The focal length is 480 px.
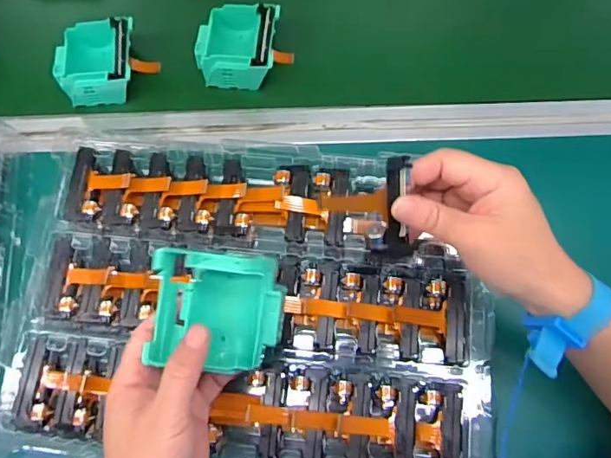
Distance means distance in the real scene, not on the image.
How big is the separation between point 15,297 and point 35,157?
0.460 ft

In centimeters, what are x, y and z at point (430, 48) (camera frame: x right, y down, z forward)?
(14.4, -20.7, 55.4)

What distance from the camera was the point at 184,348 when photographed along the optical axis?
0.931 feet

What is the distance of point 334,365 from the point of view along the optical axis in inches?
14.52

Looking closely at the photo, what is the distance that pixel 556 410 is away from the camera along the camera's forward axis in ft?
1.23

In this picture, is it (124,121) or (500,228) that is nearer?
(500,228)

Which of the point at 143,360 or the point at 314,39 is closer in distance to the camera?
the point at 143,360

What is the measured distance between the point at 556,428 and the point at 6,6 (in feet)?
2.26

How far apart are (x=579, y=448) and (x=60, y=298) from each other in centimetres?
42.8

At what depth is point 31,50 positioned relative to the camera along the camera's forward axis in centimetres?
52.9

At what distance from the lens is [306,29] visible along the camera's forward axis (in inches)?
20.96

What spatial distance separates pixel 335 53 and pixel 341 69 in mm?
19

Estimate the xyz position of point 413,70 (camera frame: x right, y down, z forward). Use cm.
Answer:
(12.5, -18.2, 55.3)

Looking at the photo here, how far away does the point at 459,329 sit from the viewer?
37.6 cm

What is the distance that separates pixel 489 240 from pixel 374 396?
153 millimetres

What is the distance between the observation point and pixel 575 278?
0.29 meters

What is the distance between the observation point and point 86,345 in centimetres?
38.3

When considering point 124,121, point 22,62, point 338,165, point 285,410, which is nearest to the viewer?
point 285,410

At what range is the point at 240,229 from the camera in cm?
40.1

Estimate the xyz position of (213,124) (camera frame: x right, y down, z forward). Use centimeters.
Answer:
(-9.1, -10.5, 48.1)

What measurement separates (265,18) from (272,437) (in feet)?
1.25

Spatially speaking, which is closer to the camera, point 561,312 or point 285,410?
point 561,312

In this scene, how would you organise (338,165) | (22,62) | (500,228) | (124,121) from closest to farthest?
(500,228), (338,165), (124,121), (22,62)
